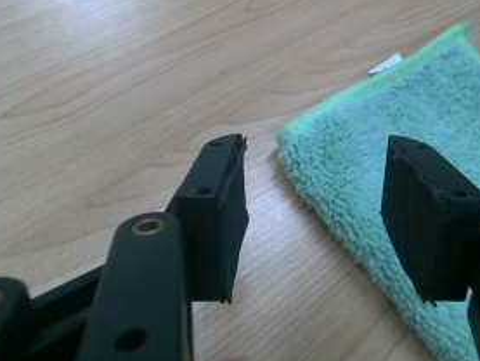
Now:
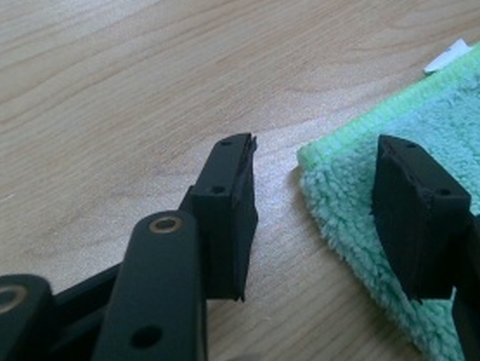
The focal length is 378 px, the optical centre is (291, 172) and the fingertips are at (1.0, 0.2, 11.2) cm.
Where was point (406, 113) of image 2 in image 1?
[351, 102]
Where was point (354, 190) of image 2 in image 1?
[314, 155]
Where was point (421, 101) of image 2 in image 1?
[363, 95]
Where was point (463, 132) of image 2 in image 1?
[396, 119]
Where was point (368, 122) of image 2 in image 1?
[323, 107]
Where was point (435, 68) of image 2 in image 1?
[377, 70]
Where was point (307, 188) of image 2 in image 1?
[283, 158]
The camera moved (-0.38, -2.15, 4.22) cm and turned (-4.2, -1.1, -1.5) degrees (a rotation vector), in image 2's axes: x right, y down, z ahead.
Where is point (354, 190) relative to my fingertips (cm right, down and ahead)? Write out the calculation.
In image 1: (314, 155)
Lens distortion: small
Without the rotation = (314, 155) rotated by (4.2, 1.1, 1.5) degrees = (322, 128)
Parallax in y = 128 - 190 = -62 px
Pixels from centre = 128 - 172 = -44 px
Depth = (focal length * move down - pixels from centre * move ahead) / parallax = (378 * (-2.15) - (-44) * 4.22) / (-62) = (-812.7 - (-185.68)) / (-62) = -627.02 / (-62) = 10.1 cm
Right of the camera = (x - centre x) * depth / focal length = (354 - 291) * 10.1 / 378 = 1.7 cm
Down from the camera = (y - centre y) * depth / focal length = (190 - 172) * 10.1 / 378 = 0.5 cm
Offset = (right, down, depth) - fingertips = (1.7, 0.5, 10.1) - (1.0, 0.2, 11.2) = (0.7, 0.3, -1.1) cm
If I closed now, would that point be between the fingertips? yes
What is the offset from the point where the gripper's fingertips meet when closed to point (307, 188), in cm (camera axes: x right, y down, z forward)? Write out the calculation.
In image 1: (283, 158)
Lens distortion: small
Without the rotation = (283, 158) rotated by (4.2, 1.1, 1.5) degrees = (291, 130)
Parallax in y = 130 - 188 = -58 px
Pixels from centre = 130 - 172 = -42 px
Depth = (focal length * move down - pixels from centre * move ahead) / parallax = (378 * (-2.15) - (-42) * 4.22) / (-58) = (-812.7 - (-177.24)) / (-58) = -635.46 / (-58) = 11.0 cm
Right of the camera = (x - centre x) * depth / focal length = (307 - 291) * 11.0 / 378 = 0.5 cm
Down from the camera = (y - centre y) * depth / focal length = (188 - 172) * 11.0 / 378 = 0.5 cm
Offset = (right, down, depth) - fingertips = (0.5, 0.5, 11.0) - (1.0, 0.2, 11.2) = (-0.5, 0.3, -0.2) cm
If I closed now, would that point be between the fingertips? yes
